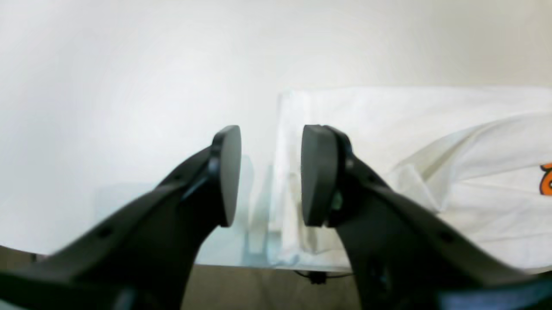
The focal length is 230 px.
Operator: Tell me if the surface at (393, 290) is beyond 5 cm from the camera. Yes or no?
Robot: Yes
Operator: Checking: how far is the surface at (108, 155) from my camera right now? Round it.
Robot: Approx. 19 cm
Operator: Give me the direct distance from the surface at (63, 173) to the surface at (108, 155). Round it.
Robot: Approx. 4 cm
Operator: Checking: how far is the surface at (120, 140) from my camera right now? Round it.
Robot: Approx. 19 cm
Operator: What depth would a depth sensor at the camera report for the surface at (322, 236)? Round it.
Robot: Approx. 21 cm
